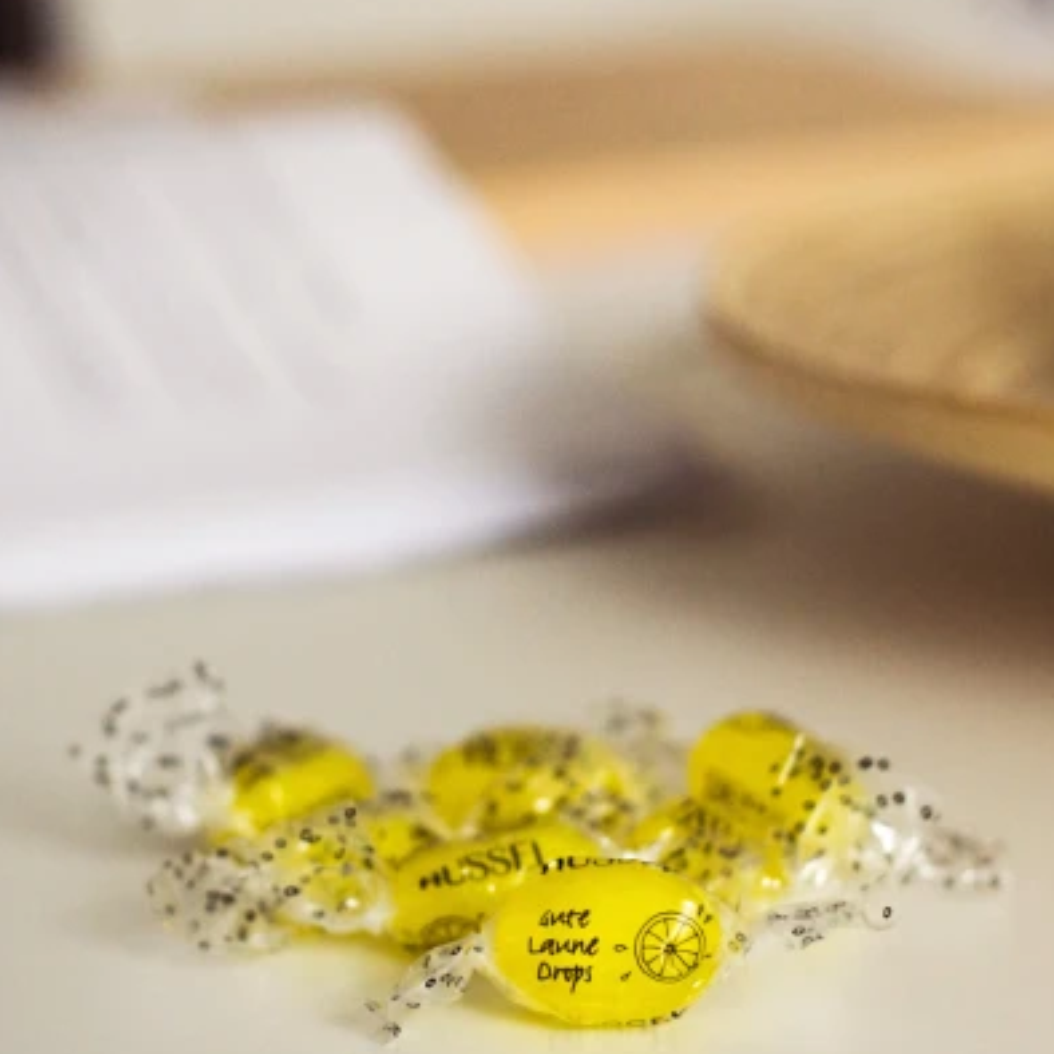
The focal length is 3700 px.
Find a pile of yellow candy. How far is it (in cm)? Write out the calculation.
Position in the image: (522, 844)
Edges: (73, 755), (996, 876)
Apparent size = √((996 − 73)² + (876 − 755)²) = 931 px
Real size ≈ 9.9 cm
Depth = focal length × real size / apparent size = 3700 × 9.9 / 931 = 39.3 cm
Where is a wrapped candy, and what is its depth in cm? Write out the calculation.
Position in the image: (212, 761)
Edges: (73, 745), (375, 787)
Apparent size = √((375 − 73)² + (787 − 745)²) = 305 px
Real size ≈ 3.4 cm
Depth = focal length × real size / apparent size = 3700 × 3.4 / 305 = 41.2 cm
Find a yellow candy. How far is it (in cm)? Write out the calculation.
Position in the image: (587, 951)
Edges: (367, 1004), (811, 940)
Apparent size = √((811 − 367)² + (1004 − 940)²) = 449 px
Real size ≈ 4.5 cm
Depth = focal length × real size / apparent size = 3700 × 4.5 / 449 = 37.1 cm
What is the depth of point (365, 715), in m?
0.46
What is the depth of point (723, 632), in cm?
48.6
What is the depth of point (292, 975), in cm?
38.3
